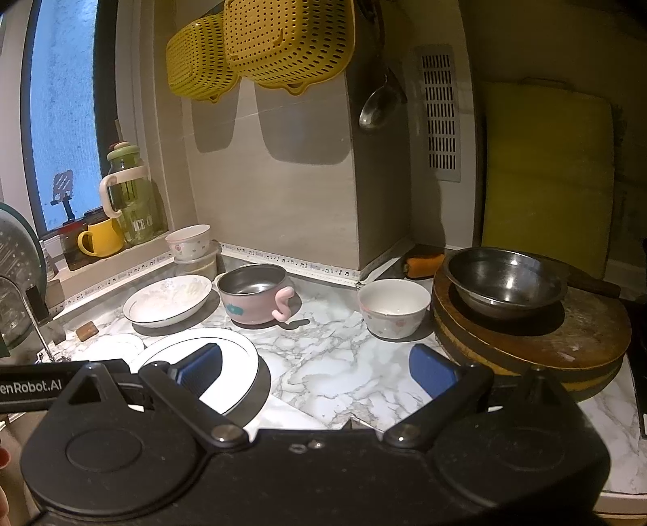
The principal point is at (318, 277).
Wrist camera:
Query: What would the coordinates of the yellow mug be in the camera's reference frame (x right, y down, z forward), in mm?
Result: (-482, -84, 568)
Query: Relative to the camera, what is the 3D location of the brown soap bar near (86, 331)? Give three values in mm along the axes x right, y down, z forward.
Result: (-489, 119, 497)
